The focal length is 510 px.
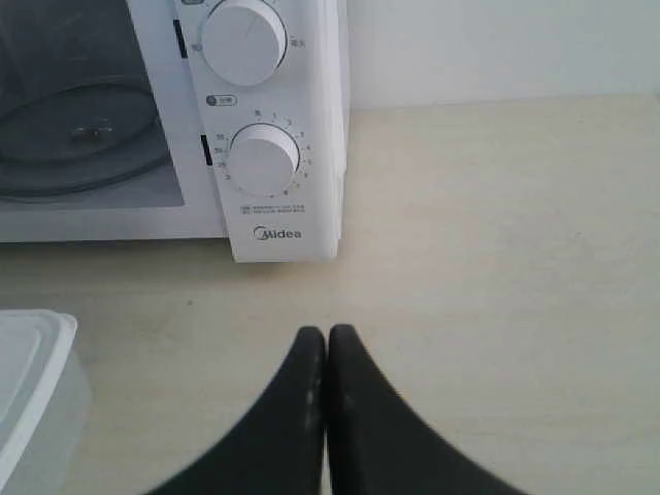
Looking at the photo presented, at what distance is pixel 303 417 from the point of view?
0.259ft

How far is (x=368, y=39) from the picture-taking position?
0.619 m

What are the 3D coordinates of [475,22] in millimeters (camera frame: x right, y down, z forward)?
(172, -238, 598)

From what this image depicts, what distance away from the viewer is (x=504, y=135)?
580mm

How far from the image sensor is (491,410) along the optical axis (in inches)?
11.54

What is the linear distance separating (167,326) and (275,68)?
19.8 cm

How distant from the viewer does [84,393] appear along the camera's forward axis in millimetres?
323

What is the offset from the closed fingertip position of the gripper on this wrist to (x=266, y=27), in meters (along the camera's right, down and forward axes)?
(-0.033, -0.138, 0.154)

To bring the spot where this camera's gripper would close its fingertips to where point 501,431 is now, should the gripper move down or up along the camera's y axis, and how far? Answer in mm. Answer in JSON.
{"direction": "down", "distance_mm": 82}

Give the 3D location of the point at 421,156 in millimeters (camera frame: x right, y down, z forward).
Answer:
(102, -76, 555)

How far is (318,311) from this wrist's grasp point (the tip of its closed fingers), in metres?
0.250

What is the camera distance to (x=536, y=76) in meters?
0.633

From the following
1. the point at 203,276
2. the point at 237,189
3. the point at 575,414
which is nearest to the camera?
the point at 575,414

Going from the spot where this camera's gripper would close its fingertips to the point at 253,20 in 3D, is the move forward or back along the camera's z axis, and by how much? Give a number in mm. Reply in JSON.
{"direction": "forward", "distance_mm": 152}

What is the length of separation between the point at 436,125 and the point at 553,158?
14.3 cm

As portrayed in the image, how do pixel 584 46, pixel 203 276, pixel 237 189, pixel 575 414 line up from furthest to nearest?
1. pixel 584 46
2. pixel 203 276
3. pixel 237 189
4. pixel 575 414

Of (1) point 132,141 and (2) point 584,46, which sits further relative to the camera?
(2) point 584,46

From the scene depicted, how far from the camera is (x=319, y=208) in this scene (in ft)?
1.182

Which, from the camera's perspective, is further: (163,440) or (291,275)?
(291,275)

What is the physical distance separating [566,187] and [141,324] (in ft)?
1.285

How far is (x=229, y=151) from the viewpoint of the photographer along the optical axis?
1.095ft

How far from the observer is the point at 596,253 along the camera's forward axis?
0.401m

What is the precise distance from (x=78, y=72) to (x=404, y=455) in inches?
24.83

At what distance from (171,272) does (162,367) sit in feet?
0.326

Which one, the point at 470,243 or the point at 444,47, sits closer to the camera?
the point at 470,243

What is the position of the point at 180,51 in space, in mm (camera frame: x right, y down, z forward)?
(-87, -103, 302)

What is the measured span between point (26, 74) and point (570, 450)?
64.4 centimetres
